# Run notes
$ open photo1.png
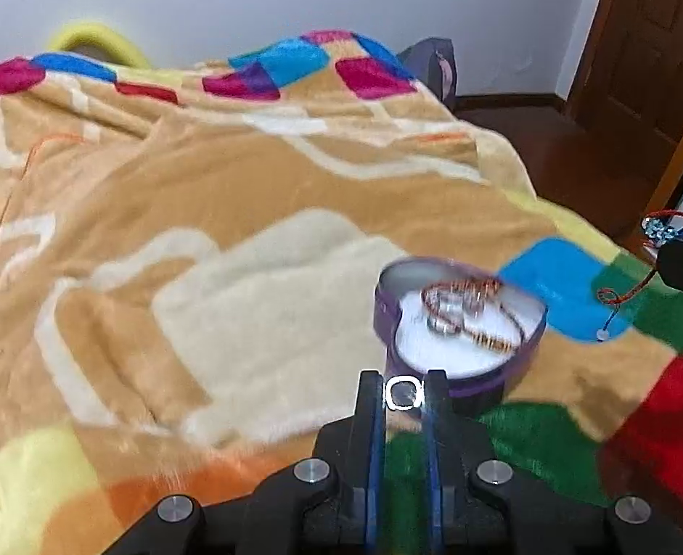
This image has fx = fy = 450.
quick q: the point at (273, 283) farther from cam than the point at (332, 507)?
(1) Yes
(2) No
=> 1
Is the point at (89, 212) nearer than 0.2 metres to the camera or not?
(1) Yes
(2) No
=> 2
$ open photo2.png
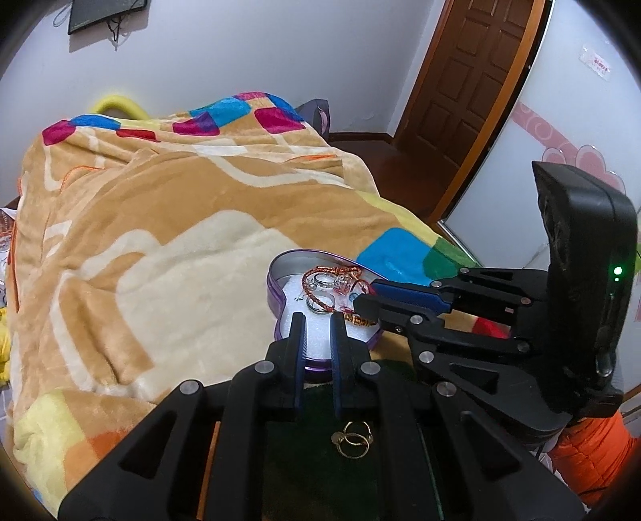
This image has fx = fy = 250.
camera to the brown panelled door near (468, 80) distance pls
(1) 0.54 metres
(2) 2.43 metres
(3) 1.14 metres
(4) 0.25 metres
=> 3
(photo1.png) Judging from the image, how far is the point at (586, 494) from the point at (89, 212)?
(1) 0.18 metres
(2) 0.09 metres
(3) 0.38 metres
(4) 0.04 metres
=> 3
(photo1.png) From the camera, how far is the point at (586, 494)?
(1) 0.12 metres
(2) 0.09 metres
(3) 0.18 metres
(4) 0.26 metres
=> 3
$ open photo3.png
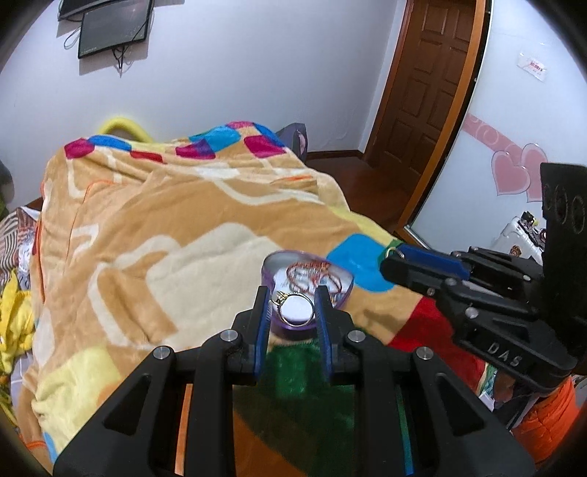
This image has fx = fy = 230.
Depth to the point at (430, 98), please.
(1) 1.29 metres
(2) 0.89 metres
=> 1
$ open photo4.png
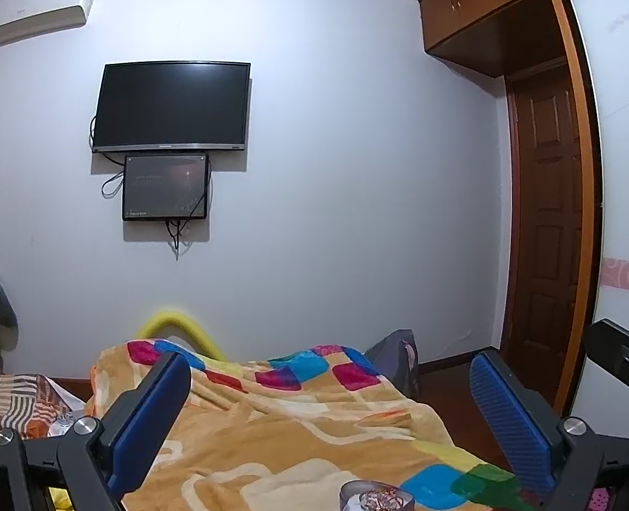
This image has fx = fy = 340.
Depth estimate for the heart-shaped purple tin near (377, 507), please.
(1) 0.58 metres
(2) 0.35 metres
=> 2
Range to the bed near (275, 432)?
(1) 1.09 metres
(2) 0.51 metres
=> 2
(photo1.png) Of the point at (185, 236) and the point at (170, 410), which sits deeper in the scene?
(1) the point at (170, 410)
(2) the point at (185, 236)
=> 2
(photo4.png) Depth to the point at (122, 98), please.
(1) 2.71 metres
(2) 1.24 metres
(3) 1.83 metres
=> 2
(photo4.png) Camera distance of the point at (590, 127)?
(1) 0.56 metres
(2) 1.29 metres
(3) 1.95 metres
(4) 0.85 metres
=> 4
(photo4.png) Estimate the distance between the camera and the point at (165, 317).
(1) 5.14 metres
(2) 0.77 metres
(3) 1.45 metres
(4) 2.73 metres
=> 3
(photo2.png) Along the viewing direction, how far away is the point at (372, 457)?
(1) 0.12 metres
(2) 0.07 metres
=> 1
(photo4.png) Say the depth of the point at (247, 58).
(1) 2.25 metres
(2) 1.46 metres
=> 2
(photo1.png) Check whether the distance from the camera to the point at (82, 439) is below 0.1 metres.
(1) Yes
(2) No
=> 2
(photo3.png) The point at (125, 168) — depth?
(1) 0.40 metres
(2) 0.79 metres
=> 1
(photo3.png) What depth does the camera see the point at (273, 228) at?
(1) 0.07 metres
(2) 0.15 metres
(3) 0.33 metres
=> 3
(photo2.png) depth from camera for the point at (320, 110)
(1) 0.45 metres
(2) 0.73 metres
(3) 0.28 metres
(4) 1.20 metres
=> 4
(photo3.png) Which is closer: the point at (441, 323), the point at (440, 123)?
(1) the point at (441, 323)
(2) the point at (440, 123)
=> 1
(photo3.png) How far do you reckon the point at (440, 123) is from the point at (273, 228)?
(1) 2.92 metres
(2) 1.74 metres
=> 2
